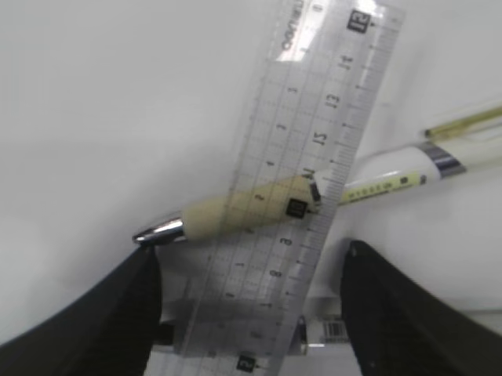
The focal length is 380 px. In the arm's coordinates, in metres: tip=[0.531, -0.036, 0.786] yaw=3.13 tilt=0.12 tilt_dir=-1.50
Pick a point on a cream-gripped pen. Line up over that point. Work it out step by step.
Cream-gripped pen: at (235, 214)
Spot straight below the gripper: (248, 253)
Error right in the image ≈ -0.004 m
Error up in the image ≈ 0.019 m
Image right, in the arm's axes = (cos(yaw), sin(yaw)) = (cos(3.13), sin(3.13)) = (-1.000, 0.012)
Image up, in the arm's axes = (-sin(yaw), cos(yaw)) = (-0.012, -1.000)
Move = error right · image right + error up · image up = -0.004 · (-1.000, 0.012) + 0.019 · (-0.012, -1.000) = (0.004, -0.019) m
New position = tip + move = (0.531, -0.036) + (0.004, -0.019) = (0.535, -0.055) m
Length of the move = √(0.004² + (-0.019)²) = 0.019 m
Lined up already (within 0.02 m)? 0.019 < 0.02, so yes
